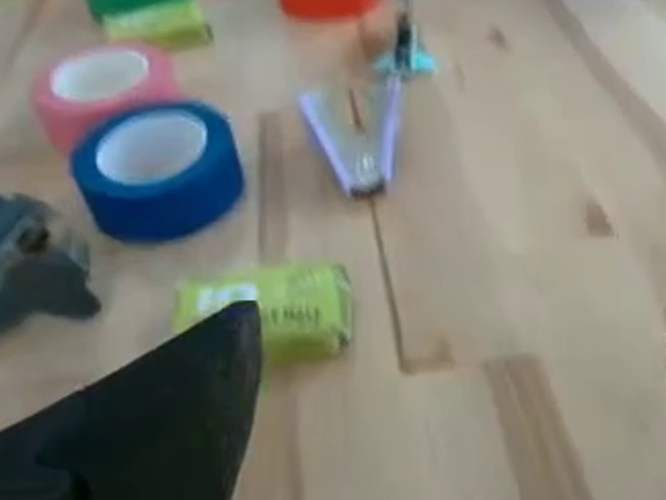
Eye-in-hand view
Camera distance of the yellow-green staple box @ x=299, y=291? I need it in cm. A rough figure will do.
Approximately 21 cm
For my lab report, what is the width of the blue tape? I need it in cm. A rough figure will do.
Approximately 6 cm
